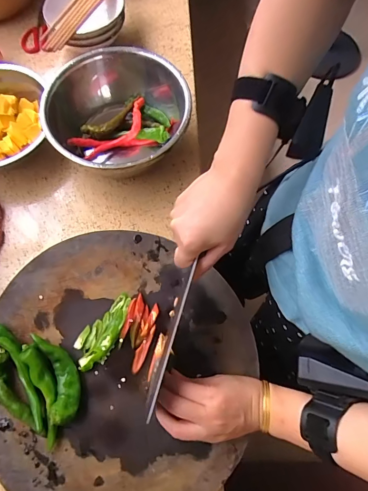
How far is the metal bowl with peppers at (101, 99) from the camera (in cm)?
56.8
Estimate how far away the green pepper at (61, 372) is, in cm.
42.3
